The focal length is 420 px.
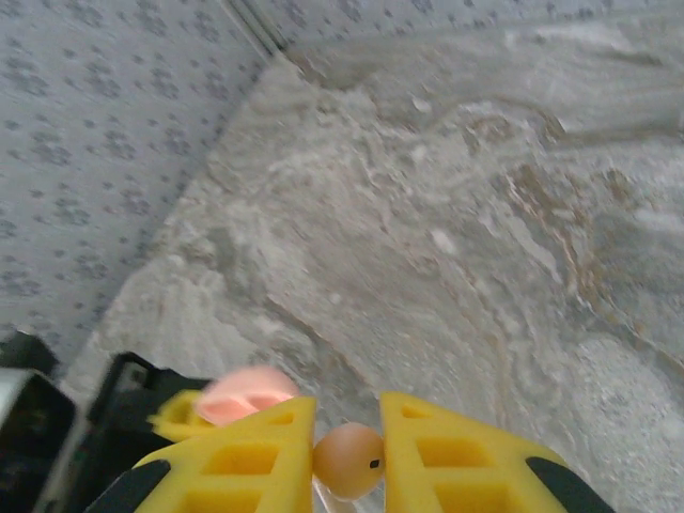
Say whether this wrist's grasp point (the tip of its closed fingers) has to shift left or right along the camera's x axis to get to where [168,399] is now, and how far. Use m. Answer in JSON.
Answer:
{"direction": "left", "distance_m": 0.079}

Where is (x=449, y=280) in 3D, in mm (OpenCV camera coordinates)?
(88, 20, 349)

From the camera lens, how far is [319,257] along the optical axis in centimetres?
43.5

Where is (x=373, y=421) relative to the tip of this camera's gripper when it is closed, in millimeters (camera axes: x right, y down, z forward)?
(23, 94, 234)

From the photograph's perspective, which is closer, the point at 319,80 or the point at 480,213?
the point at 480,213

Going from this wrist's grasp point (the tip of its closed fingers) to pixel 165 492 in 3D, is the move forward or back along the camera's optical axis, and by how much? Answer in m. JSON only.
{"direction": "back", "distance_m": 0.037}

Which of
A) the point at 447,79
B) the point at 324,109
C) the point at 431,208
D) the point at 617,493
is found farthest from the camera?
the point at 324,109

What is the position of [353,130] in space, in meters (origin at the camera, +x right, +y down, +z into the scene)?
(0.012, -0.151, 0.501)

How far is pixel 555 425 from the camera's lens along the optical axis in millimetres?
265

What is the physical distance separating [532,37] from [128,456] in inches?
19.23

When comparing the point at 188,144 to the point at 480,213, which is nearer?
the point at 480,213

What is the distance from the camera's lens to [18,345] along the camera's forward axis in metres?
0.148

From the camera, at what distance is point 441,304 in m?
0.343

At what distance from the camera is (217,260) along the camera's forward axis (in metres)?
0.520

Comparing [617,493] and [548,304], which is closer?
[617,493]

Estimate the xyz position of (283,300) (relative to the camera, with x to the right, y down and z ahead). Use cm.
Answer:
(-6.2, 4.5, 43.3)

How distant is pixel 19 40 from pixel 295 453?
642 millimetres

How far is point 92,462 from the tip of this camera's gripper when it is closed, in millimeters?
139

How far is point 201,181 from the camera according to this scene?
0.628 meters

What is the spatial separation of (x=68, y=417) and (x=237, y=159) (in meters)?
0.492

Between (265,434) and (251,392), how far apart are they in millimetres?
88

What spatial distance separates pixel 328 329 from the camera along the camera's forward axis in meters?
0.388

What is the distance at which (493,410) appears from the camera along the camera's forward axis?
0.288 meters

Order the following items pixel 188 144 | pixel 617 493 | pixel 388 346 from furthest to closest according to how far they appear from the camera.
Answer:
pixel 188 144 > pixel 388 346 > pixel 617 493

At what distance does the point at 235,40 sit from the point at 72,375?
574 mm

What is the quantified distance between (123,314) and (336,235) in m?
0.341

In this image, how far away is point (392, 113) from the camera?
1.571 feet
